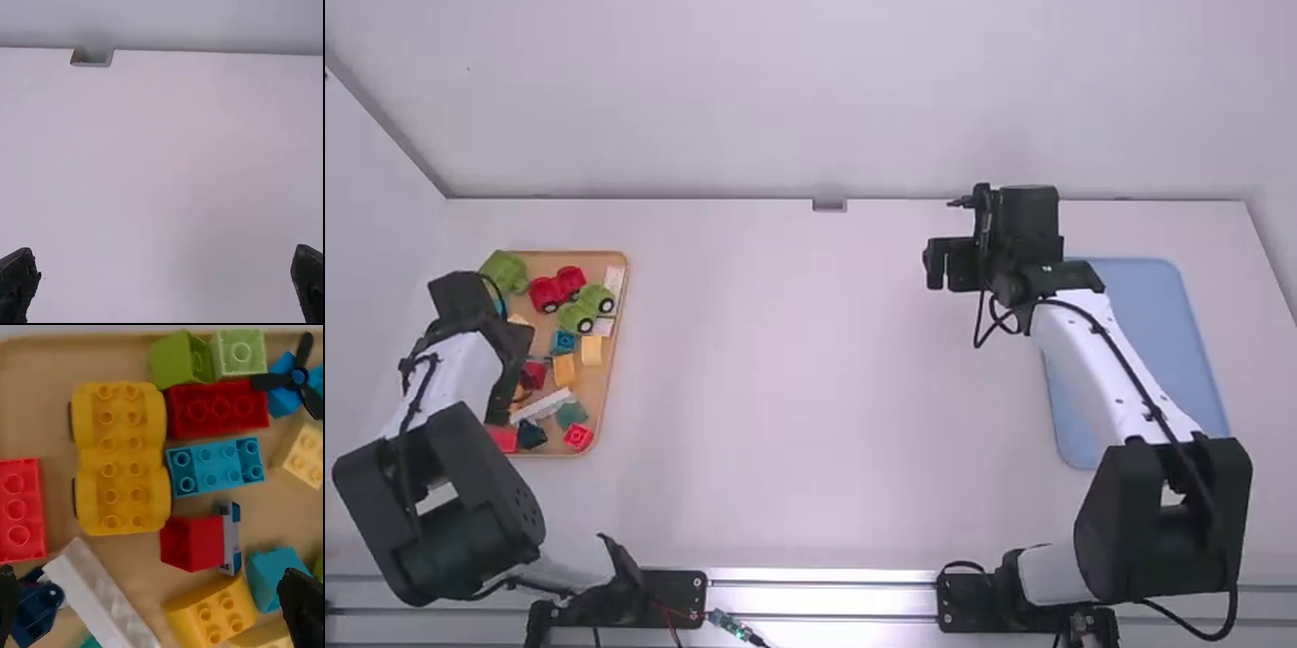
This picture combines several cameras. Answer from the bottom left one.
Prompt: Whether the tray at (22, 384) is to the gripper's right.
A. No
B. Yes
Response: A. No

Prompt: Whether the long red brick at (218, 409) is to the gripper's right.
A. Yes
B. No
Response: A. Yes

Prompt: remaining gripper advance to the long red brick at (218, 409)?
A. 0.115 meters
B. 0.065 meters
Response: A. 0.115 meters

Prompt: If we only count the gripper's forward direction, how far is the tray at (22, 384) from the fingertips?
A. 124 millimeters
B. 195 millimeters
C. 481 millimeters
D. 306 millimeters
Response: A. 124 millimeters

